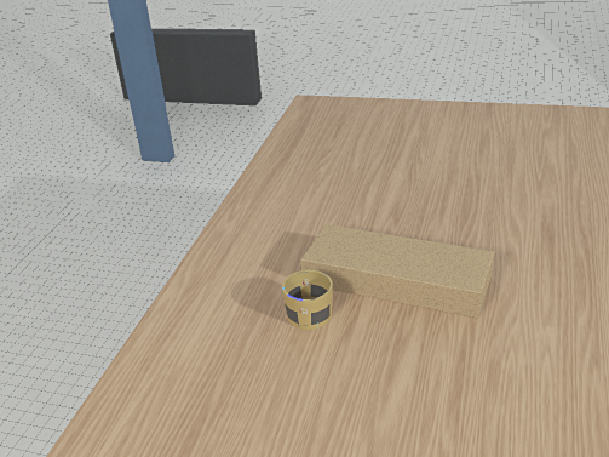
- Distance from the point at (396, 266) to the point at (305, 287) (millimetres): 88
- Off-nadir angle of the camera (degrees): 57
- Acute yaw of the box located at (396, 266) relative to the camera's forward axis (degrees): 66
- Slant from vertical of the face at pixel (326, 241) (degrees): 90
